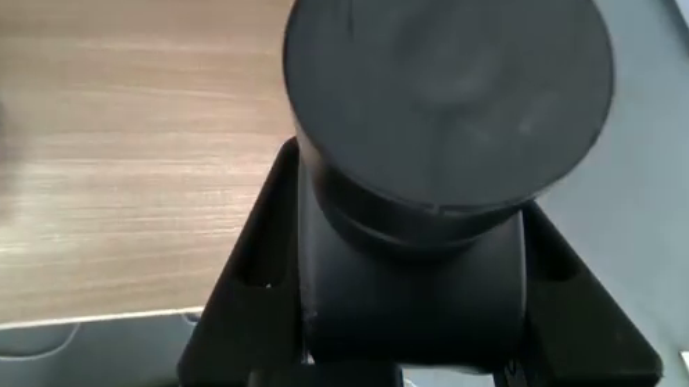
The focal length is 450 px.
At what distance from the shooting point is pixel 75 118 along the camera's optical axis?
0.41m

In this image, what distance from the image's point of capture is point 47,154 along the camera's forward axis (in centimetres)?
39.8

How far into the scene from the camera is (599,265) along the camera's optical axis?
1.41 m

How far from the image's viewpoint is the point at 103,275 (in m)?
0.38

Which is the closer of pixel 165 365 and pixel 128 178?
pixel 128 178

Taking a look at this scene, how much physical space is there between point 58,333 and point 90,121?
2.451 ft

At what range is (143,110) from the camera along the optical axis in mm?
433

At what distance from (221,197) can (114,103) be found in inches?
5.45

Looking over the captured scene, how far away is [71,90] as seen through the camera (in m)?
0.42

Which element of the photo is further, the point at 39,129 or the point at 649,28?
the point at 649,28

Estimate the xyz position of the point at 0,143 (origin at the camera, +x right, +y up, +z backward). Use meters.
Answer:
(-0.300, 0.044, -0.391)

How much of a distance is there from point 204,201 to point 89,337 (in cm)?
74.7

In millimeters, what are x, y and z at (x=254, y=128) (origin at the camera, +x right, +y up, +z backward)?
(-90, 66, -456)

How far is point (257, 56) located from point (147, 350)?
778mm

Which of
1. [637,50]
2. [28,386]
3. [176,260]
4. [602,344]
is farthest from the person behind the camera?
[637,50]

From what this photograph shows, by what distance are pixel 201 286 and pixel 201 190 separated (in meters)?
0.09

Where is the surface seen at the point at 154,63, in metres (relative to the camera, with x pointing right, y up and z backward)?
(-0.192, 0.132, -0.452)

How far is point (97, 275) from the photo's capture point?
37.9cm

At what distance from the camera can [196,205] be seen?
41.7 cm

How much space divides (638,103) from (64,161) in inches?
73.97

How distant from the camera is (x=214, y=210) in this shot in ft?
1.38

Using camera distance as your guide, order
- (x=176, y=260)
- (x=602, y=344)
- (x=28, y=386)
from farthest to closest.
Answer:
(x=28, y=386) → (x=176, y=260) → (x=602, y=344)

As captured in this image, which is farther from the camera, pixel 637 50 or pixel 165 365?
pixel 637 50
